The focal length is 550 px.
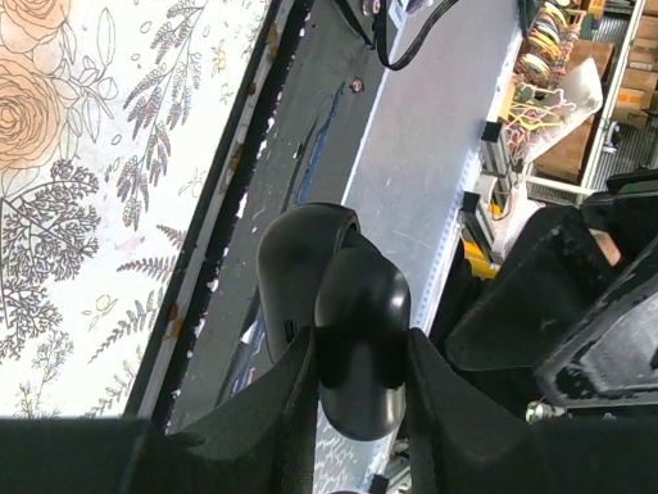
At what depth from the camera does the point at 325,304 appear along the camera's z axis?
5.03 inches

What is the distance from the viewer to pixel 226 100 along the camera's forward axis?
291 millimetres

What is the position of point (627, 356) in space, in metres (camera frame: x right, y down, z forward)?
(0.081, 0.029, 0.141)

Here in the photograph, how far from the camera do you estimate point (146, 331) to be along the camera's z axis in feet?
0.926

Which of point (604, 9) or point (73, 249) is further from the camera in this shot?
point (604, 9)

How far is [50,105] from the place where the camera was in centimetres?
20.8

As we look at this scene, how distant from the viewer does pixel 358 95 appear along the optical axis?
1.344 feet

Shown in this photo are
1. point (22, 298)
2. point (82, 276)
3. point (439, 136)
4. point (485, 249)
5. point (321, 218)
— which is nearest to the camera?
point (321, 218)

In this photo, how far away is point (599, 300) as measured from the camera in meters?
0.144

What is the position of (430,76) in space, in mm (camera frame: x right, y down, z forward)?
(101, -168, 543)

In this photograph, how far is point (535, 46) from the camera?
3091 millimetres

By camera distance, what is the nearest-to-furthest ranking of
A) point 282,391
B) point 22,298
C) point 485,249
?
point 282,391
point 22,298
point 485,249

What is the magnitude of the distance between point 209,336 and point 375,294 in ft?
0.738

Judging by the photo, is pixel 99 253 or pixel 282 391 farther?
pixel 99 253

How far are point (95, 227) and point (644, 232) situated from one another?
0.216 meters

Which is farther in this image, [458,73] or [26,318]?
[458,73]

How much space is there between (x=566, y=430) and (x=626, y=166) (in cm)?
394.6

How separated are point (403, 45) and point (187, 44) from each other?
25.4 centimetres

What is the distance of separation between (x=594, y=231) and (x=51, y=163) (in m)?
0.212

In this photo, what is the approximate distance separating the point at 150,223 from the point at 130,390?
0.087 metres

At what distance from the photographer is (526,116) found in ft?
9.651

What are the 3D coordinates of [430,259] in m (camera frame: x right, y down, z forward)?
(0.136, 0.017, 0.727)

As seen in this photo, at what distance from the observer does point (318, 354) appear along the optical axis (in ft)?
0.441
